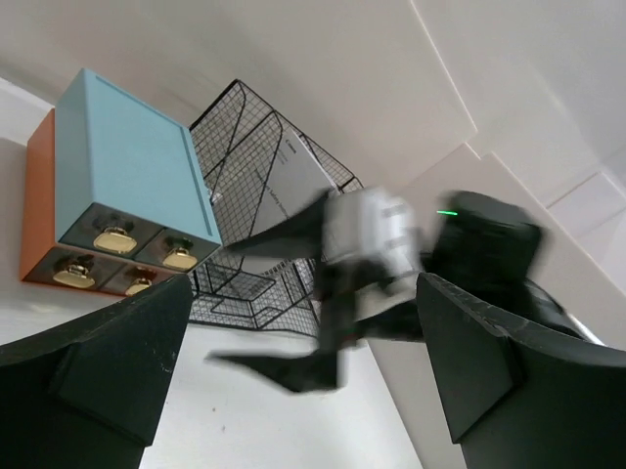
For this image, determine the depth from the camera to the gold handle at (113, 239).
386 millimetres.
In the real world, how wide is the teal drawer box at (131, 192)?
171 millimetres.
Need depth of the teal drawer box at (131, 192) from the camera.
403 millimetres.
